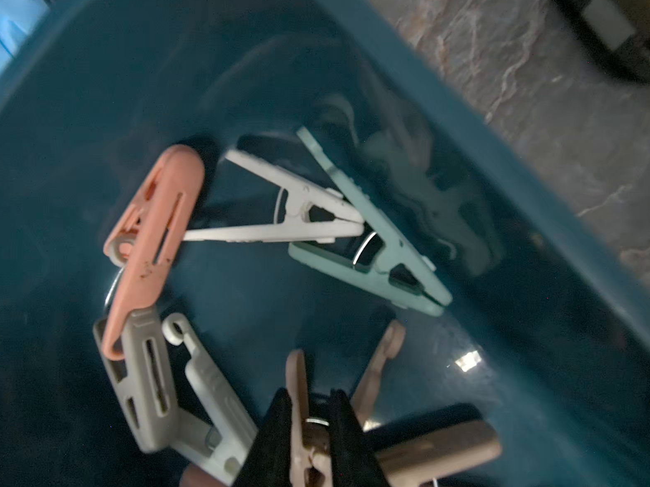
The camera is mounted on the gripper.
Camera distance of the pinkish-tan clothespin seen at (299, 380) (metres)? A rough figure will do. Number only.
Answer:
0.11
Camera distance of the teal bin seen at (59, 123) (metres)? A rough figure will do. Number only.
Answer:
0.07
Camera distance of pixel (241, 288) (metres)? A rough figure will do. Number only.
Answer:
0.12
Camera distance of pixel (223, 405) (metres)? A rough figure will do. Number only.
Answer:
0.11
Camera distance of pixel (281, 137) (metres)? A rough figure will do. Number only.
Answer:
0.11
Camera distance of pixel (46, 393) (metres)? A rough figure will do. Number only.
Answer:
0.10
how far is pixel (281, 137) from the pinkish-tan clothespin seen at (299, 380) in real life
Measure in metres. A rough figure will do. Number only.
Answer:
0.09
